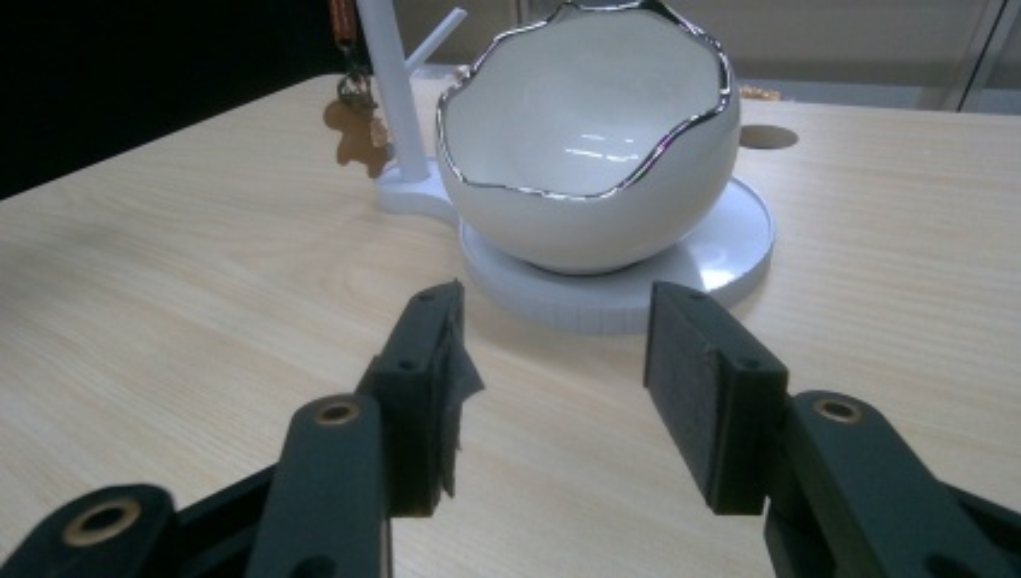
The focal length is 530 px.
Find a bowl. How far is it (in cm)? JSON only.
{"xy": [591, 155], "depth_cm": 27.4}
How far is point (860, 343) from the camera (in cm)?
21.7
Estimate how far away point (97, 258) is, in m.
0.336
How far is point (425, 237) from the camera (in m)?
0.319
